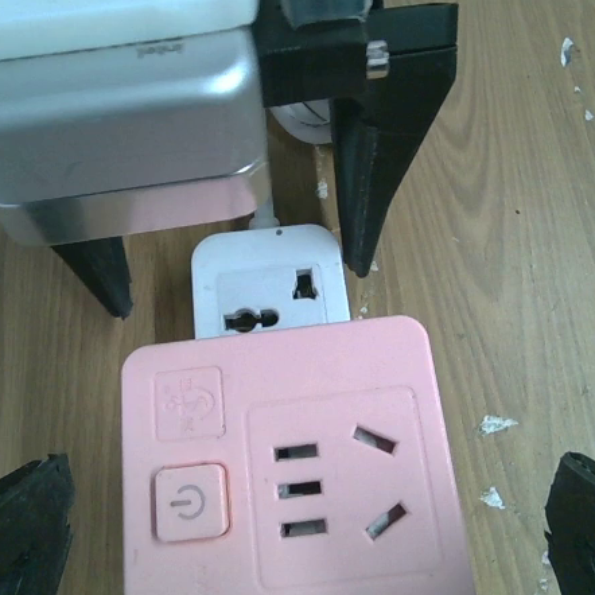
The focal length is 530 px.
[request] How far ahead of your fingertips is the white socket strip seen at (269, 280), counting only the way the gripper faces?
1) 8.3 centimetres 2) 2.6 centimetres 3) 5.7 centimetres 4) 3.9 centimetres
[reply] 1
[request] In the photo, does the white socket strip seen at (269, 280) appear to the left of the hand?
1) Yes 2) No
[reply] 1
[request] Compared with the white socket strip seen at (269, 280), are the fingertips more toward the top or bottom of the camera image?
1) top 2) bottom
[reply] 2
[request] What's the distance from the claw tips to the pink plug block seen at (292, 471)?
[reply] 0.6 centimetres
